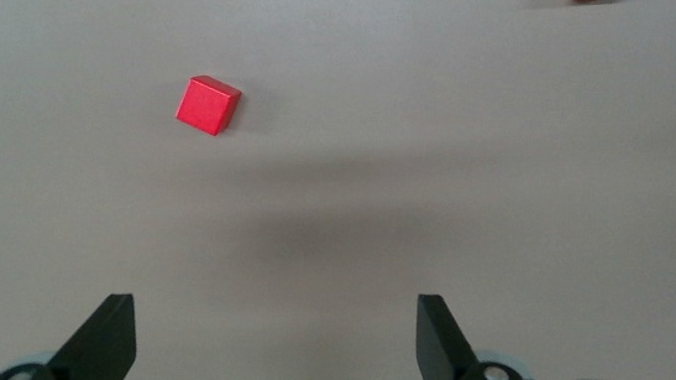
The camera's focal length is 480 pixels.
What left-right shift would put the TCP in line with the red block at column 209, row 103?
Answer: left: 3.7 in
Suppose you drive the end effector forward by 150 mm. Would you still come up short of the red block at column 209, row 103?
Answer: yes
